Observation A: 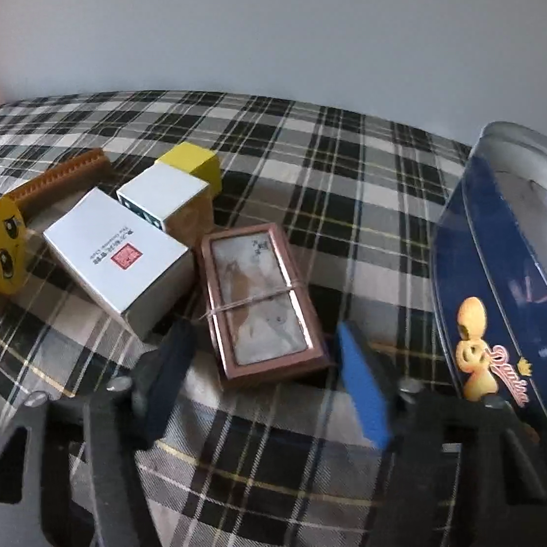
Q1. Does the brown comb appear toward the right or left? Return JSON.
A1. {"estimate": "left"}

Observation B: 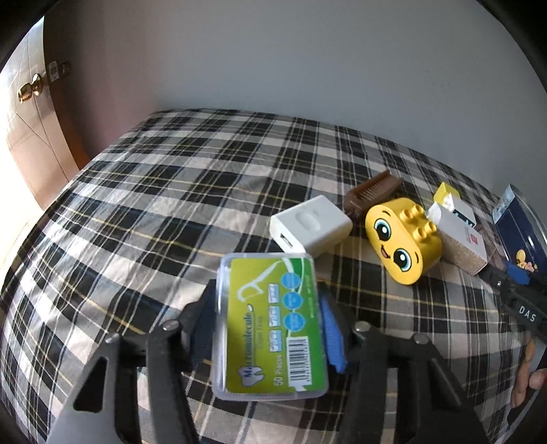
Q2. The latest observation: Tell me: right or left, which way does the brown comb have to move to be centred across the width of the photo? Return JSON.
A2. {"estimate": "left"}

